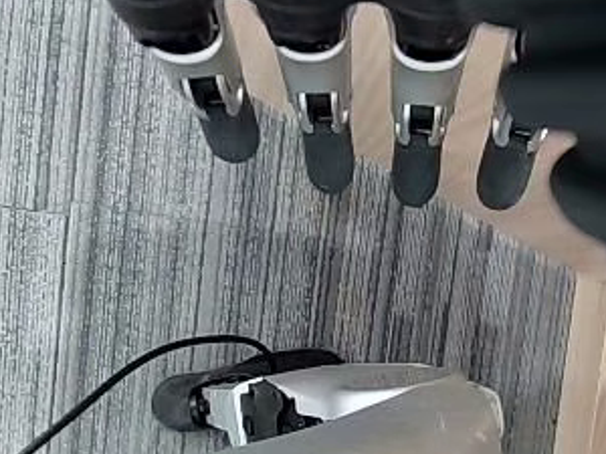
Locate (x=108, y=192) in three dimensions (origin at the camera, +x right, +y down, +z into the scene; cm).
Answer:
(-17.3, -2.8, 60.0)

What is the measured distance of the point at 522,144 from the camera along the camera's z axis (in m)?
0.155

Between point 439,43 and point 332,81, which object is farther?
point 332,81

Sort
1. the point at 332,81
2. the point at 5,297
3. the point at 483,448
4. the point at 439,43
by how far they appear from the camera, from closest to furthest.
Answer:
the point at 439,43 < the point at 332,81 < the point at 483,448 < the point at 5,297

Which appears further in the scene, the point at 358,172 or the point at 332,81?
the point at 358,172

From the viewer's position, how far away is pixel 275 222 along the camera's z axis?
0.622m

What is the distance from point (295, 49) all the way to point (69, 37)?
51.1 centimetres

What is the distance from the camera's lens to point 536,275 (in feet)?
2.174

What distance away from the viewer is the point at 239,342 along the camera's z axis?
607mm

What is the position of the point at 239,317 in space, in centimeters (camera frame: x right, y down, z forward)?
(-6.1, 8.7, 60.9)

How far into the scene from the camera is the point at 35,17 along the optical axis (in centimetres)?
60.3

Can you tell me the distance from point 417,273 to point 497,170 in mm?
485

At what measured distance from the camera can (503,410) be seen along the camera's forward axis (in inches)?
25.33

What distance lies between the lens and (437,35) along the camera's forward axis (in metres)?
0.132

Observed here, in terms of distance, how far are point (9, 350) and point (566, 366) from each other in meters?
0.557

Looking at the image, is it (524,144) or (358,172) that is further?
(358,172)

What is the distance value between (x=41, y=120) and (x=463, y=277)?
419mm

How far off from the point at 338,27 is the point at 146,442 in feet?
1.731

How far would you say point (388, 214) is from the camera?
641 mm

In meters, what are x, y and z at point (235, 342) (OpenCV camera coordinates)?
(-0.066, 0.110, 0.606)

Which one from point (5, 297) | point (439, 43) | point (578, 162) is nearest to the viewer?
point (578, 162)

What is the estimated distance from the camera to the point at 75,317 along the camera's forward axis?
0.586 m

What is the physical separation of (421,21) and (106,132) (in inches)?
20.56
